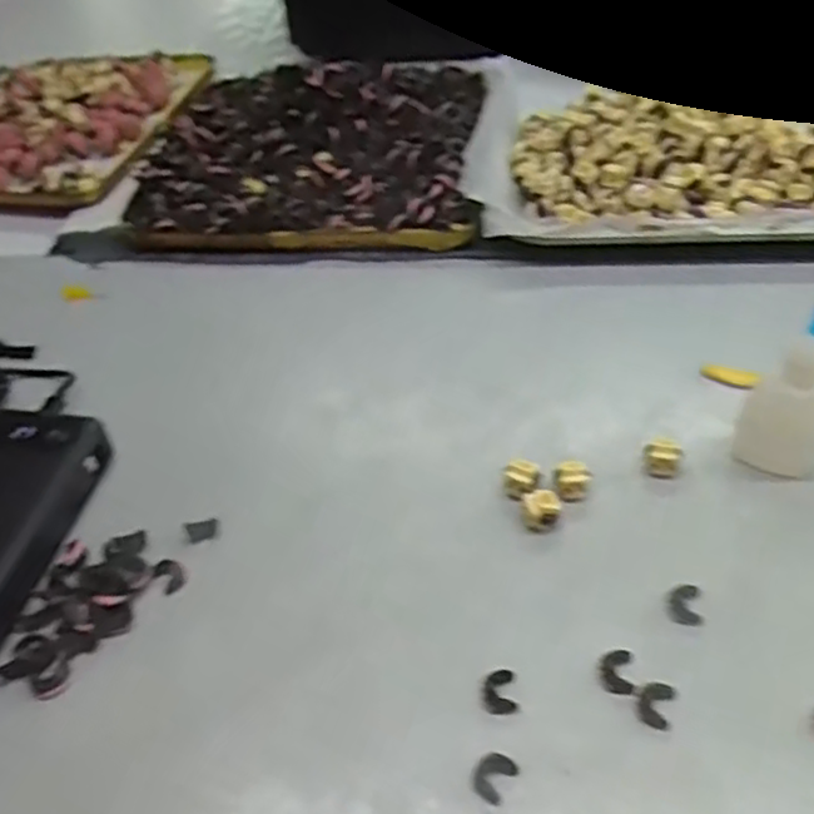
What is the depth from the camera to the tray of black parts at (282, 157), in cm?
59.6
